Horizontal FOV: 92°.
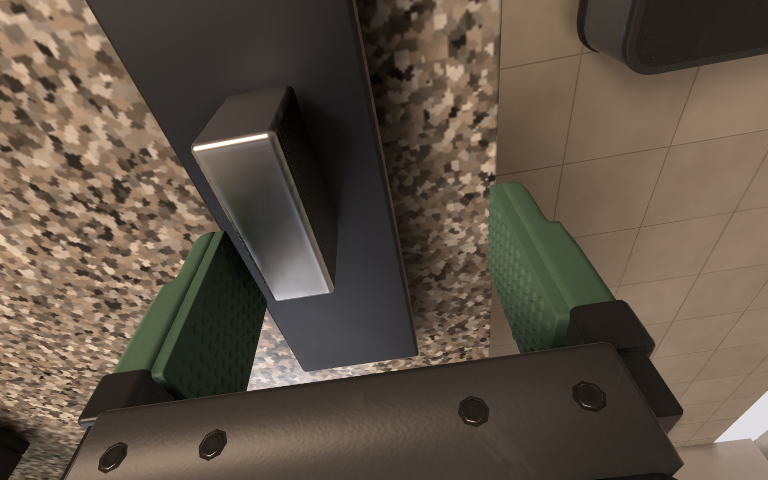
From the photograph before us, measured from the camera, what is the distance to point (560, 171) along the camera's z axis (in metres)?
1.086

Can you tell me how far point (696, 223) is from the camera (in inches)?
49.16

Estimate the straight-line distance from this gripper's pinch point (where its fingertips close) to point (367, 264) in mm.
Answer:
35

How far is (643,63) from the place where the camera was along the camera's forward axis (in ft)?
2.152

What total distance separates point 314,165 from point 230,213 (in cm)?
3.5

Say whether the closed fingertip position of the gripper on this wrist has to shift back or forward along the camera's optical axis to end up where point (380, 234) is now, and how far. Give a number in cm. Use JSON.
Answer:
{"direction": "forward", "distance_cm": 2.4}

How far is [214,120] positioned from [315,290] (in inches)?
2.35

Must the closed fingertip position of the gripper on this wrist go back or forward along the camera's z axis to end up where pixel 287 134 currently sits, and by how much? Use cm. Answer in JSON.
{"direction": "back", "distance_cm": 3.1}

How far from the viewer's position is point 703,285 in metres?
1.464

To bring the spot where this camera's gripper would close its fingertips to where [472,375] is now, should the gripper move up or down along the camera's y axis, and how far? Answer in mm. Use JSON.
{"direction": "down", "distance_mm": 19}

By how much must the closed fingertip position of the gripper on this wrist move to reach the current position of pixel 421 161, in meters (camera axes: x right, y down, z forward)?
(0.023, -0.038, 0.034)

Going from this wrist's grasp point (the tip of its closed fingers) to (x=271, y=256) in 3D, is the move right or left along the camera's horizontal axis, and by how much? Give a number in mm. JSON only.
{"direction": "left", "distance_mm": 28}

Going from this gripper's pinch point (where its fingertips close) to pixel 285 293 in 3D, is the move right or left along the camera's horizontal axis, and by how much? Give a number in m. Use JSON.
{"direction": "left", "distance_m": 0.027}

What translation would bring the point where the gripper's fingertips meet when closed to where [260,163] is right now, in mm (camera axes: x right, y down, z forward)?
(-25, -23, -38)

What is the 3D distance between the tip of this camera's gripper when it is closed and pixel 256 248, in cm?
3.8

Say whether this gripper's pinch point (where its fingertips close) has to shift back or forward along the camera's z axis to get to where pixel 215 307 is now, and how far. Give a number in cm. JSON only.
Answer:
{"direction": "back", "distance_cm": 2.3}

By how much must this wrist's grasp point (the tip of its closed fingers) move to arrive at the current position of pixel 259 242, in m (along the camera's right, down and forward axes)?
(-0.031, -0.003, -0.021)

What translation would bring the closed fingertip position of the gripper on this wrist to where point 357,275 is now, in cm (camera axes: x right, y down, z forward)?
(-0.6, 1.3, 3.9)

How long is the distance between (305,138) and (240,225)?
0.036 metres

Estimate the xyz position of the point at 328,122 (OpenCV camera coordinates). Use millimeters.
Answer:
(-18, -39, 122)
